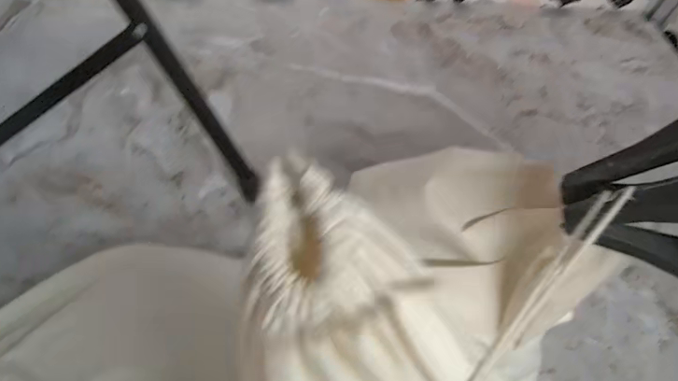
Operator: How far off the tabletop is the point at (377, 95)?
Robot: About 0.0 cm
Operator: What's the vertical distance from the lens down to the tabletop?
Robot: About 37.8 cm
